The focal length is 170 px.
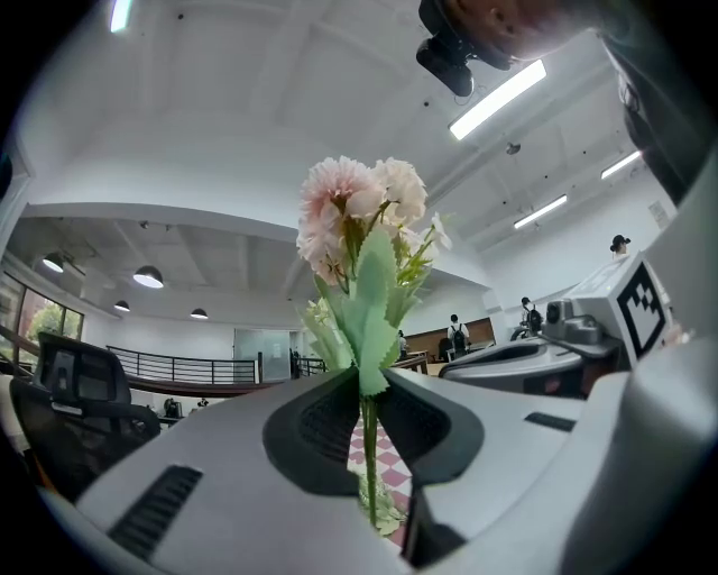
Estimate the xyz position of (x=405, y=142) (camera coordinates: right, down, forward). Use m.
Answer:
(0.726, -2.314, 2.186)

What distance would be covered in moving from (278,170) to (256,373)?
6267 mm

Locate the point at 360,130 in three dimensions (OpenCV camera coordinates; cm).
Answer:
(0.6, -232.1, 200.4)

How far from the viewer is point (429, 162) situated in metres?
2.50

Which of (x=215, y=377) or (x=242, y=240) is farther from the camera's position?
(x=215, y=377)

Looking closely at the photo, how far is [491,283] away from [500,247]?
45.31 inches

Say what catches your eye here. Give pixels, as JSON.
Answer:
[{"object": "thin green stem", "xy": [368, 449]}]

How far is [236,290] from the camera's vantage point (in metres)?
5.84

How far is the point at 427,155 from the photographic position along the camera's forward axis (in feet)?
7.82

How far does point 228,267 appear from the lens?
4.47 meters

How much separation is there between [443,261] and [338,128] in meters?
2.92

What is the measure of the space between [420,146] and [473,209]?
2.15 m

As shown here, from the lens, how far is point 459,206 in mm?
3341

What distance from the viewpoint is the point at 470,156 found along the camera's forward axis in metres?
2.26

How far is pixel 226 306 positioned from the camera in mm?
5511

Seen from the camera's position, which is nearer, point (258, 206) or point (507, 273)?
point (258, 206)

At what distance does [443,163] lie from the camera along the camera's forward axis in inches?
98.00

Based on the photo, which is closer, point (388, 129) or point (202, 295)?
point (388, 129)
